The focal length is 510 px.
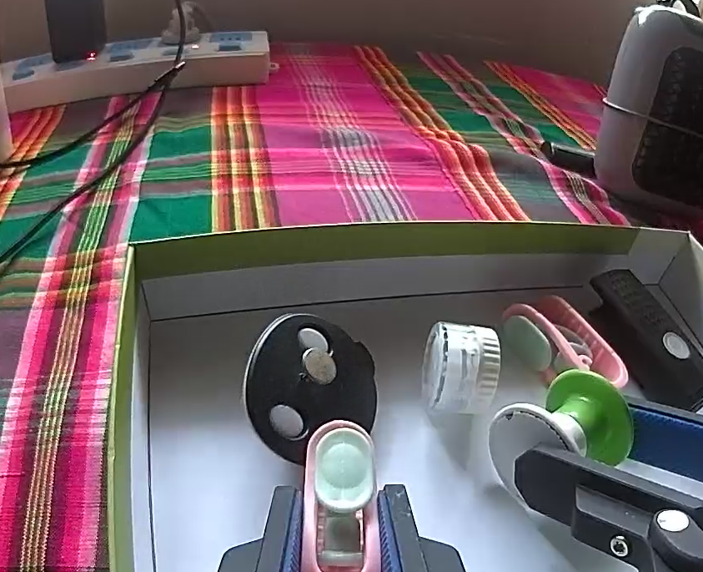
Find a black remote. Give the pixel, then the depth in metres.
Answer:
(655, 337), 0.168 metres

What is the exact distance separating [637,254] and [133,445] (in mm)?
216

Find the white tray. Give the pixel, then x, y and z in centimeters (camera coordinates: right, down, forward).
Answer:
(205,404), at (-4.5, 3.6, 15.0)

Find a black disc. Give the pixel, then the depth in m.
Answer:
[309, 387], 0.134 m

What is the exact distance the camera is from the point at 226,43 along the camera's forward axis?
358mm

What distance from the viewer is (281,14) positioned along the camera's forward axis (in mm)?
479

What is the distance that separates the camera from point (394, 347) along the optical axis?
0.579 feet

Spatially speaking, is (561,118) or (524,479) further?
(561,118)

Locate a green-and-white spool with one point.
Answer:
[576, 425]

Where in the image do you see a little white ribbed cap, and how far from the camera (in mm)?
(461,369), 142 mm

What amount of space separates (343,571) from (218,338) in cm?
9.4

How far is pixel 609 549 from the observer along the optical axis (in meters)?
0.091

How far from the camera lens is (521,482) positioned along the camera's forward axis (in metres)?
0.122

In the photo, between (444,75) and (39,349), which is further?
(444,75)

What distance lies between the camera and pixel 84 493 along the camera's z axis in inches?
4.88

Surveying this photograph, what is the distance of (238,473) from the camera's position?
13.4 cm

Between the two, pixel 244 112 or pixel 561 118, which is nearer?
pixel 244 112

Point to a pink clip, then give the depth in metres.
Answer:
[338,513], 0.107 metres

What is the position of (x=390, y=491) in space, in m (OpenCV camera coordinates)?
(0.009, 0.046, 0.109)

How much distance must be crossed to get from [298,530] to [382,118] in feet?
0.940

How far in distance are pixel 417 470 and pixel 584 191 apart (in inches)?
9.03

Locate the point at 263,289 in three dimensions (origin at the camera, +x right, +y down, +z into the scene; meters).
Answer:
(-0.030, 0.001, 0.176)

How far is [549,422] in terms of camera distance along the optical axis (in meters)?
0.121
